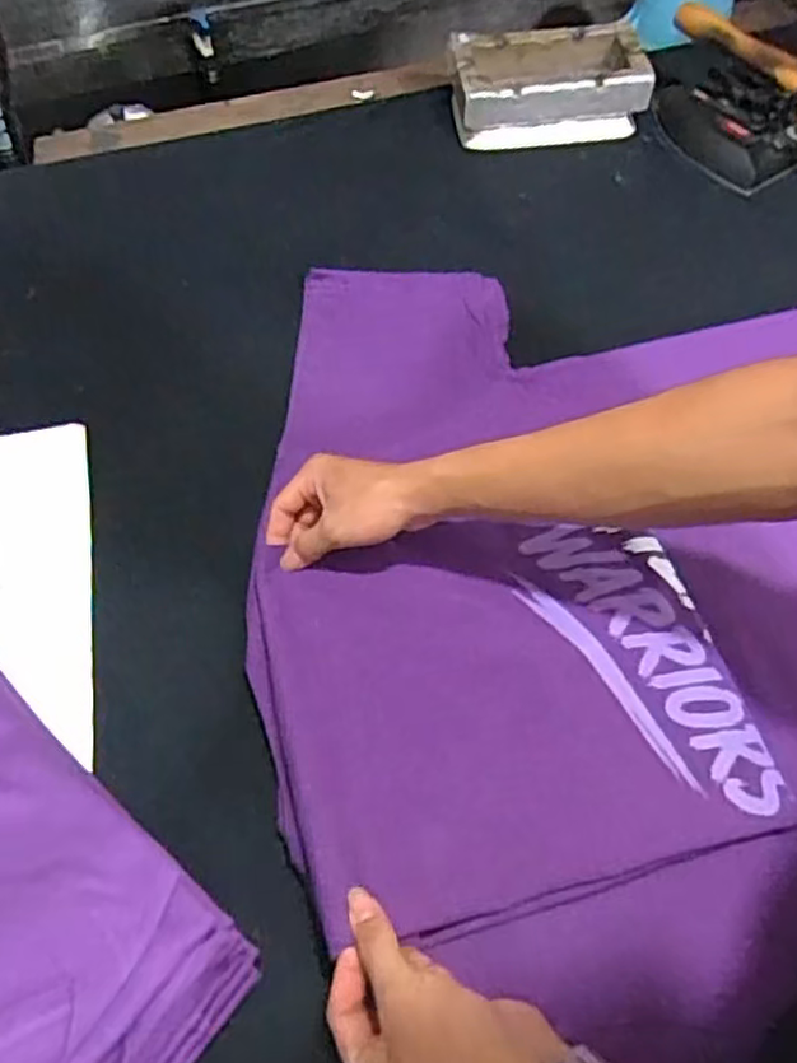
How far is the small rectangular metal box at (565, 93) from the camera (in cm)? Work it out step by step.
Opposite edges: (452, 94), (655, 79)
Physical size ≈ 24.5 cm
Apparent size = √((655 - 452)² + (94 - 79)²) = 204 px
Focal length ≈ 830 px
Depth = focal length × physical size / apparent size = 830 × 24.5 / 204 = 99.7 cm
